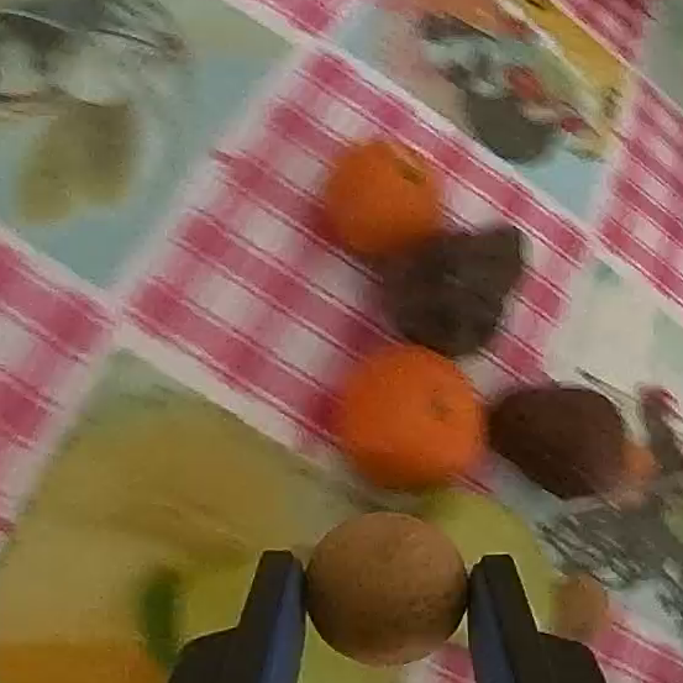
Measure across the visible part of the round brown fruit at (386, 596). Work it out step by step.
Actual span: about 2.4 cm
Edge pixels: (386, 511), (386, 663)
Span in pixels = 663 - 511 = 152 px
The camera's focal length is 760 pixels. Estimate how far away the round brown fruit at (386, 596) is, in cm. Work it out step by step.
Depth = focal length * actual span / span in pixels = 760 * 2.4 / 152 = 12.0 cm
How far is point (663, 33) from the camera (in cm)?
36.8
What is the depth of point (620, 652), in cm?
23.5
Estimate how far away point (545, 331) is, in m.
0.258
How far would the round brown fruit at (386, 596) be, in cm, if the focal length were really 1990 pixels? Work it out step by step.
Depth = focal length * actual span / span in pixels = 1990 * 2.4 / 152 = 31.4 cm
